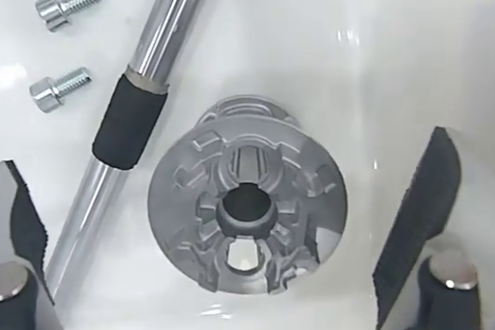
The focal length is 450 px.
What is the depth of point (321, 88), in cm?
17.4
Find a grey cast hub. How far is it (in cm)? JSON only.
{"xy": [247, 204], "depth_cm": 11.5}
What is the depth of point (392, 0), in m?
0.162
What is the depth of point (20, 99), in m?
0.179
